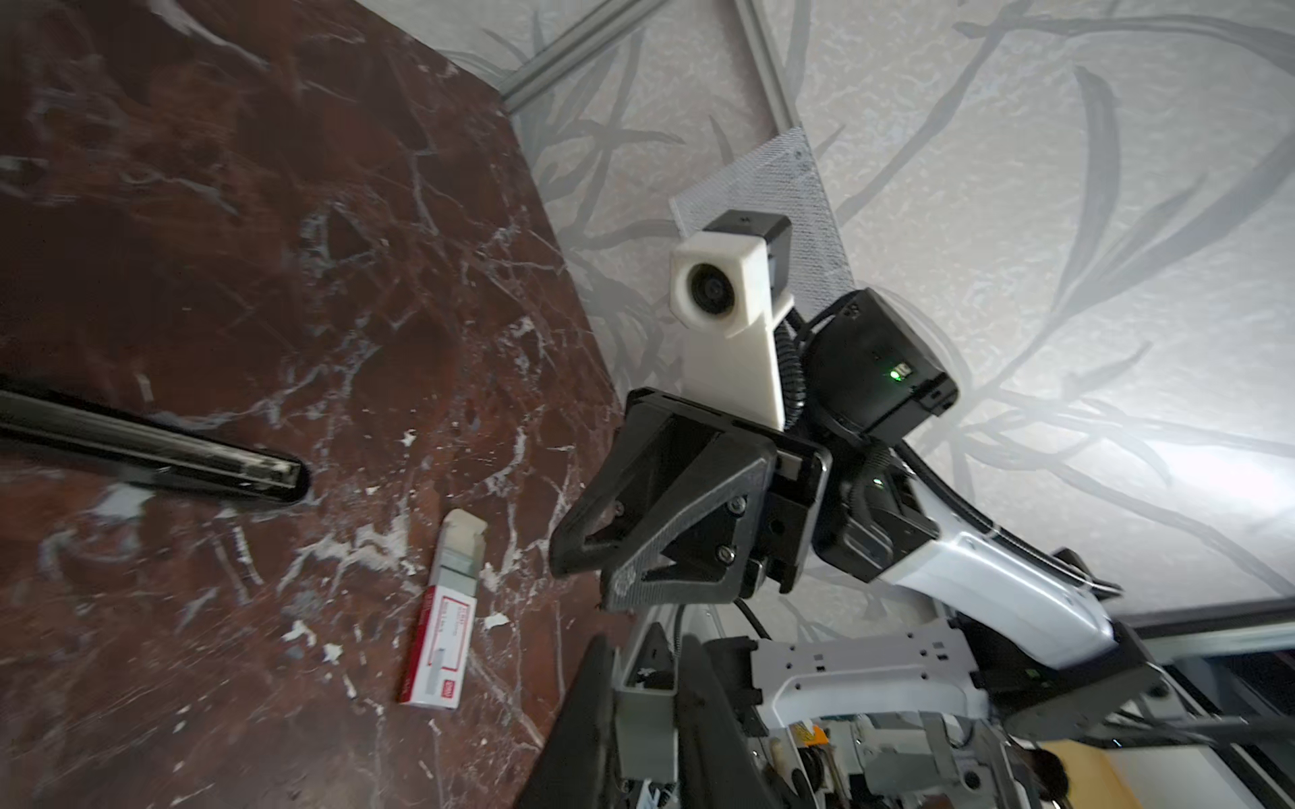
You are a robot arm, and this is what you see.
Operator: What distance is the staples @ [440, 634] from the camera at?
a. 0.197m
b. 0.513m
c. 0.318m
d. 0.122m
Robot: c. 0.318m
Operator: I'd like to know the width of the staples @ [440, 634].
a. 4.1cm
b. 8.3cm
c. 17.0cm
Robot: a. 4.1cm
